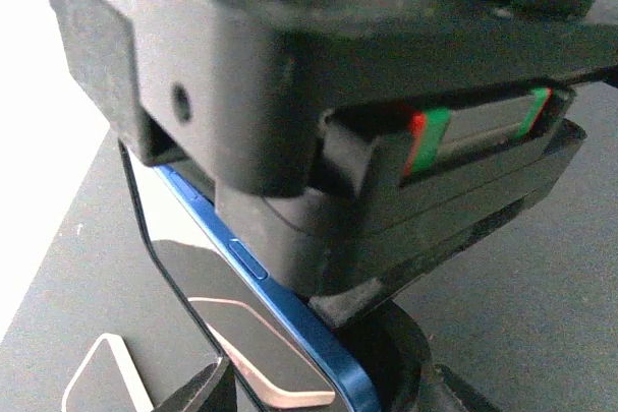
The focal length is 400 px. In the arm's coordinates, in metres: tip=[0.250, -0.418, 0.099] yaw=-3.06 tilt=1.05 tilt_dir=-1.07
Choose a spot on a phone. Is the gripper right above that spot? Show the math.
Phone: at (106, 399)
Where the gripper would land: (326, 385)
Gap right in the picture ≈ -0.256 m
Gap up in the picture ≈ 0.017 m (measured in the arm's xy plane; from this camera angle, the point appears below the landing spot)
Picture right, in the arm's axes = (cos(yaw), sin(yaw)) = (cos(-3.06), sin(-3.06)) = (-0.997, -0.082)
Picture up, in the arm's axes = (-sin(yaw), cos(yaw)) = (0.082, -0.997)
Move = gap right × picture right + gap up × picture up = -0.256 × (-0.997, -0.082) + 0.017 × (0.082, -0.997) = (0.257, 0.004) m
Target = tip + move = (0.250, -0.418) + (0.257, 0.004) = (0.507, -0.414) m
Distance to move = √(0.257² + 0.004²) = 0.257 m
Lined up (within 0.02 m)? 0.257 ≥ 0.02, so no
